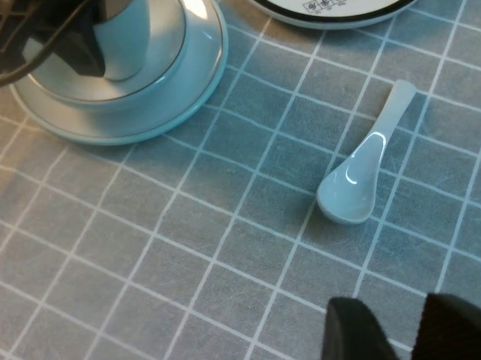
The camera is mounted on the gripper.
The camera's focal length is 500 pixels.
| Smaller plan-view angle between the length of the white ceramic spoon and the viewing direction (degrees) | 35 |
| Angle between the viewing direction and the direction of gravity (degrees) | 25 |
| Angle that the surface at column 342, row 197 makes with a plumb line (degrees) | 77 |
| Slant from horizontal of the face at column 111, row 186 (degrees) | 0 |
